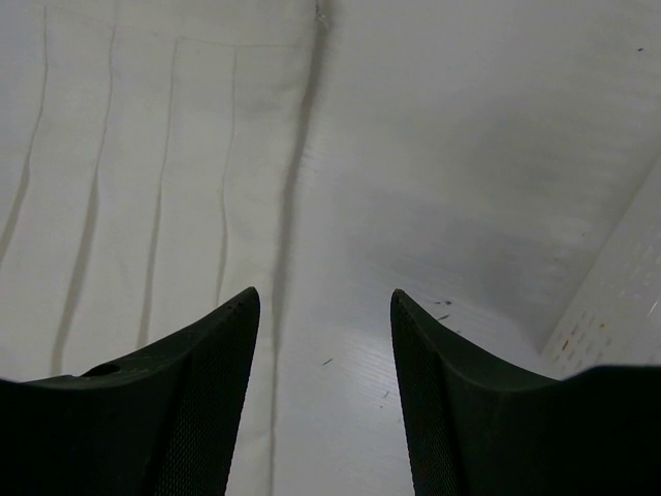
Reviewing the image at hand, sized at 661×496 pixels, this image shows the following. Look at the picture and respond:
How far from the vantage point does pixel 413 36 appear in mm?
223

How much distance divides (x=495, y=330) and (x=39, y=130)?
12.15 inches

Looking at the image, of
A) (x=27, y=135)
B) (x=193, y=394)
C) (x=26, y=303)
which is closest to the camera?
(x=193, y=394)

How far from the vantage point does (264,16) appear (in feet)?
0.730

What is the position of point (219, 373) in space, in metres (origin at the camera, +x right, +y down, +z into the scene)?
(-0.030, 0.032, 0.099)

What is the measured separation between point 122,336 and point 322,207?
0.527ft

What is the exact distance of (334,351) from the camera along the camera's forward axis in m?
0.271

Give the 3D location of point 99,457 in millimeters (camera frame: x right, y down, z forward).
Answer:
(-34, 30, 56)

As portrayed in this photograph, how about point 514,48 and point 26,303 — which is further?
point 26,303

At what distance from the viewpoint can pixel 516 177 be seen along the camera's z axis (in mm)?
240

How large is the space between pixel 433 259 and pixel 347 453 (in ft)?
0.507

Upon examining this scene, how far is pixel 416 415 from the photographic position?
0.321ft

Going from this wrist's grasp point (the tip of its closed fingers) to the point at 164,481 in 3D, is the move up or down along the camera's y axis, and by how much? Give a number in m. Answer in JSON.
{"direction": "down", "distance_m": 0.024}

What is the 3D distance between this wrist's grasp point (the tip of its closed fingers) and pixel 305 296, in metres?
0.114

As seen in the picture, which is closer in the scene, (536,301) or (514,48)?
(514,48)

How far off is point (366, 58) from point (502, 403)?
0.718ft

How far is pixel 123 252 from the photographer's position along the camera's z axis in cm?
25.6

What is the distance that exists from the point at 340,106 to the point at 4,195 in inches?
8.52

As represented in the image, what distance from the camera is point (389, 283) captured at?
0.258 m

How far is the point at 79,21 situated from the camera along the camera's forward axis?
8.91 inches

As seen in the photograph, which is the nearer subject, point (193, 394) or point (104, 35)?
point (193, 394)

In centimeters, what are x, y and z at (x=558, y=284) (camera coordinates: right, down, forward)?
(13.8, 2.5, 25.4)

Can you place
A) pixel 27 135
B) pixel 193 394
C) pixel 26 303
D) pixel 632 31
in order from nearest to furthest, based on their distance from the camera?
pixel 193 394, pixel 632 31, pixel 27 135, pixel 26 303

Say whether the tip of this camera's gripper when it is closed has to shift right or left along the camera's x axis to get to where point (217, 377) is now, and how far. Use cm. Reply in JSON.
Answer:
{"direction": "left", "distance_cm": 2.4}

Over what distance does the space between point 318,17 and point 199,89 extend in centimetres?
7.9

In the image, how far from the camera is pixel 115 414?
5.4 centimetres

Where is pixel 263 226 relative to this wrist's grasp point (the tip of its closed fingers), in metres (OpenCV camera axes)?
(-0.041, -0.030, 0.101)
